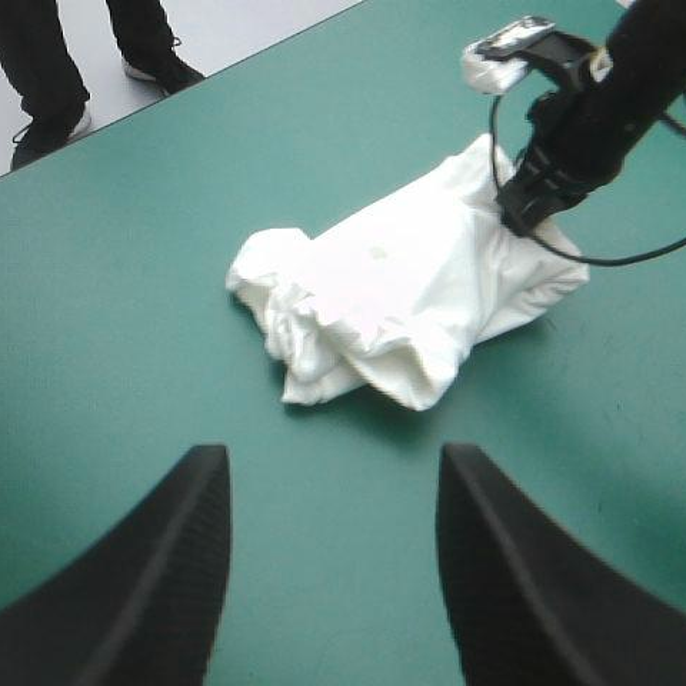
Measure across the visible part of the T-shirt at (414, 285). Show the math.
Physical size ≈ 20.3 cm
Endpoints: (270, 357), (514, 236)
Size in the image = √((514 − 270)² + (357 − 236)²) = 272 px
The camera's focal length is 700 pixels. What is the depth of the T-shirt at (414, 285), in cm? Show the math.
Distance = focal length × physical size / size in the image = 700 × 20.3 / 272 = 52.2 cm
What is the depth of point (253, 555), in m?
0.469
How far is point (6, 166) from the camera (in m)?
1.679
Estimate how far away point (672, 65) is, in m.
0.375
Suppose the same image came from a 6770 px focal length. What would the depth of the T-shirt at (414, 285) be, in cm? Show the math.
Distance = focal length × physical size / size in the image = 6770 × 20.3 / 272 = 505.3 cm
